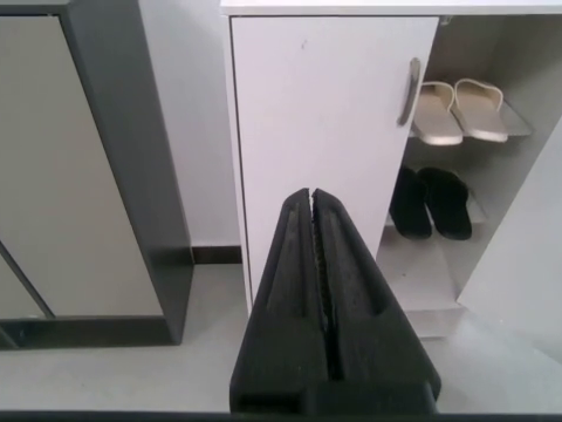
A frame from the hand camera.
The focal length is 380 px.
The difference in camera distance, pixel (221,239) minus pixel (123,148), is 415mm.
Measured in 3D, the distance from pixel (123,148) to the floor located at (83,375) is 525mm.
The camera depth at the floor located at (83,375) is 779mm.
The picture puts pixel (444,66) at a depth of 683mm.
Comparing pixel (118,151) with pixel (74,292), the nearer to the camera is pixel (118,151).
